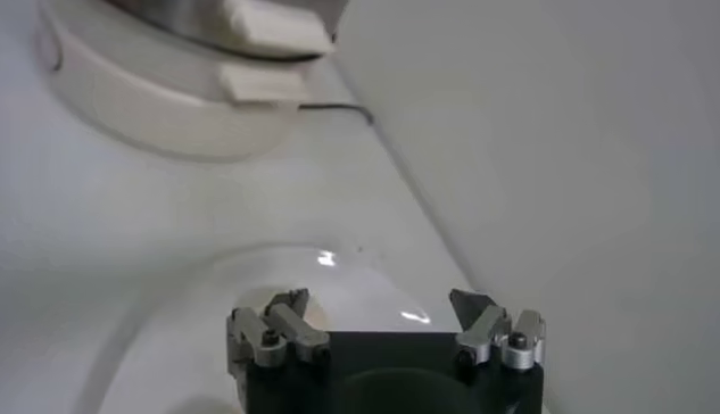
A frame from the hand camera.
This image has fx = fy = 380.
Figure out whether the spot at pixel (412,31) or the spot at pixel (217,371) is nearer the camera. spot at pixel (217,371)
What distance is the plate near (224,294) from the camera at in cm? 31.8
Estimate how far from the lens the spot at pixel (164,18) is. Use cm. 30.0
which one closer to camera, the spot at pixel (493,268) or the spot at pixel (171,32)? spot at pixel (171,32)
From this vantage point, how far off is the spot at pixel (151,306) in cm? 30.0
